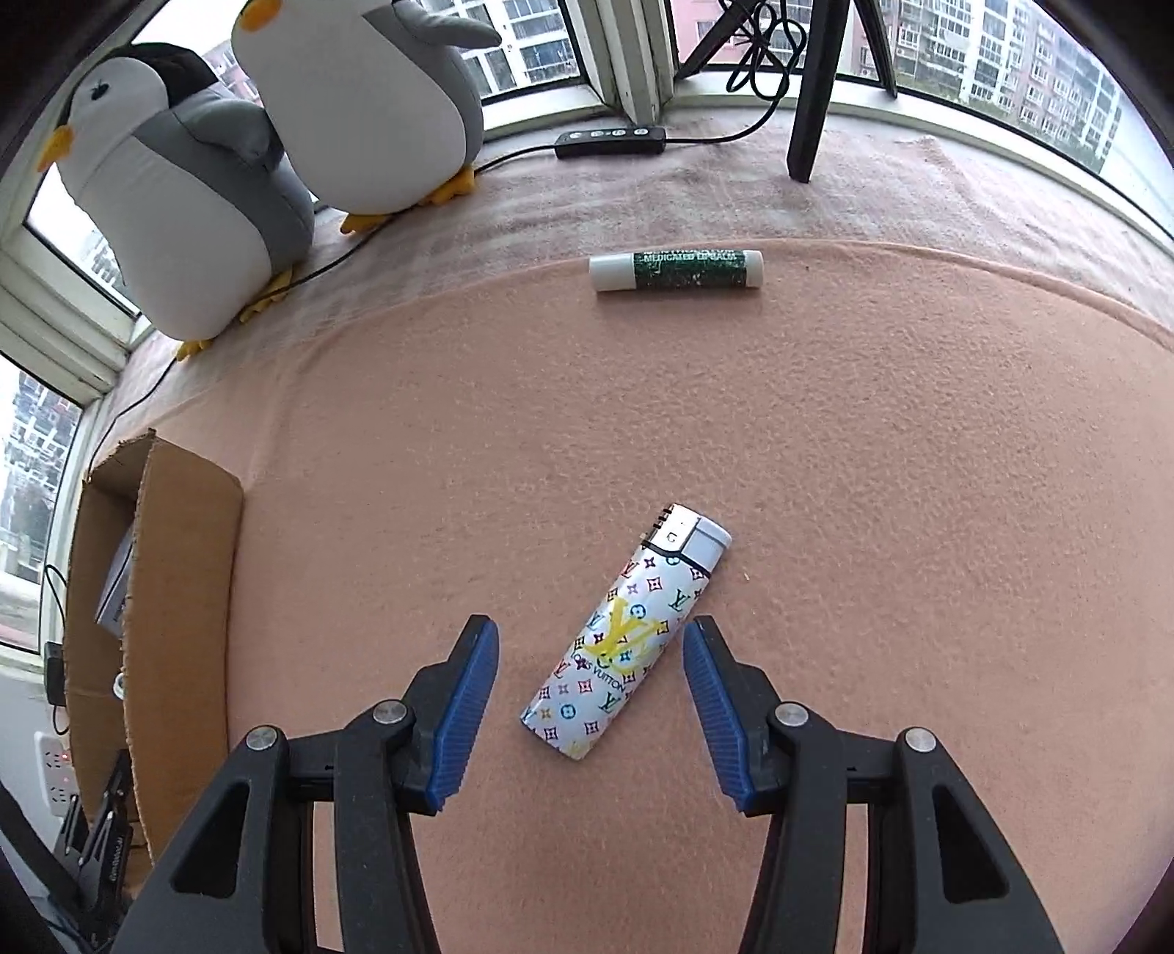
Width of the patterned lighter at pixel (624, 630) please. (in centimeters) No need to be exact. Reply in plain English.
Answer: The estimated width of the patterned lighter at pixel (624, 630) is 2 centimetres.
The pink felt mat at pixel (844, 455) and the green lip-balm tube at pixel (674, 269): which one is nearer to the camera? Reply in plain English.
Answer: Comparing how far the pink felt mat at pixel (844, 455) and the green lip-balm tube at pixel (674, 269) are from the camera, the nearer is the pink felt mat.
Give me the depth of the patterned lighter at pixel (624, 630). (in centimeters) No need to be exact. Reply in plain English.
Answer: The camera is separated from the patterned lighter at pixel (624, 630) by 13 centimetres.
